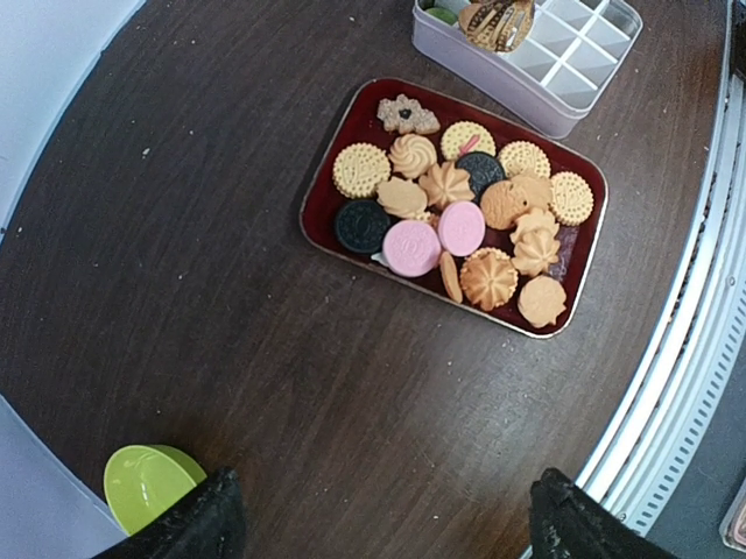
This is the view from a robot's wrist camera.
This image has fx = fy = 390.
For the lime green bowl at (145, 483) to get to the cookies, it must be dragged across the image to the right.
Vertical direction of the cookies from the lime green bowl at (145, 483) in the frame: up
